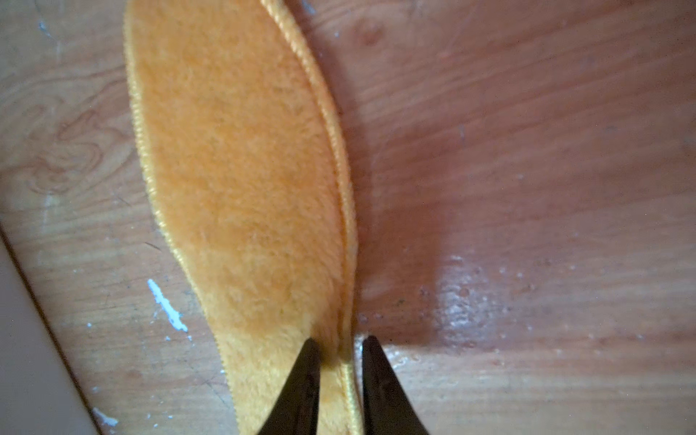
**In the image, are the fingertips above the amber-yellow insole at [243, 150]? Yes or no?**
no

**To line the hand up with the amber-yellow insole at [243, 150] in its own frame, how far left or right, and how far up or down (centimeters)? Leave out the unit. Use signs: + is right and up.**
[-3.6, 6.7]

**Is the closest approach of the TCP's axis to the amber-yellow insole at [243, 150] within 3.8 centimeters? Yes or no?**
no

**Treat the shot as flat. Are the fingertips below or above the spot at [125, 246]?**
below

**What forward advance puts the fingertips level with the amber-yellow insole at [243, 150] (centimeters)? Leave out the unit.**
2.6

